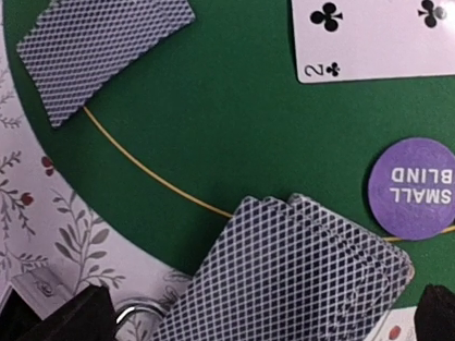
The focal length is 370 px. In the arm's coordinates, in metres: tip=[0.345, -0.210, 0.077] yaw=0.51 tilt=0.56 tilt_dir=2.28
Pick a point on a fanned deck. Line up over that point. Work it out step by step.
Fanned deck: at (289, 291)
Where the gripper would land: (281, 266)
Gap right in the image ~ 0.003 m
Gap up in the image ~ -0.011 m
Image right, in the arm's axes = (cos(yaw), sin(yaw)) = (cos(0.51), sin(0.51)) = (0.873, 0.488)
Image up, in the arm's axes = (-sin(yaw), cos(yaw)) = (-0.488, 0.873)
Move = gap right * image right + gap up * image up = 0.003 * (0.873, 0.488) + (-0.011) * (-0.488, 0.873) = (0.008, -0.008) m
Goal = tip + move = (0.345, -0.210) + (0.008, -0.008) = (0.353, -0.218) m
Distance to move = sqrt(0.008**2 + (-0.008)**2) = 0.011 m
Lined up to begin with (within 0.02 m)? 0.011 < 0.02, so yes
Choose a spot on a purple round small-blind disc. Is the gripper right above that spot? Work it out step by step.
Purple round small-blind disc: at (416, 180)
Where the gripper would land: (281, 266)
Gap right in the image ~ 0.059 m
Gap up in the image ~ 0.032 m
Image right, in the arm's axes = (cos(yaw), sin(yaw)) = (cos(0.51), sin(0.51)) = (0.873, 0.488)
Image up, in the arm's axes = (-sin(yaw), cos(yaw)) = (-0.488, 0.873)
Move = gap right * image right + gap up * image up = 0.059 * (0.873, 0.488) + 0.032 * (-0.488, 0.873) = (0.036, 0.057) m
Goal = tip + move = (0.345, -0.210) + (0.036, 0.057) = (0.381, -0.153) m
Distance to move = sqrt(0.036**2 + 0.057**2) = 0.067 m
Lined up (within 0.02 m)? 0.067 >= 0.02, so no
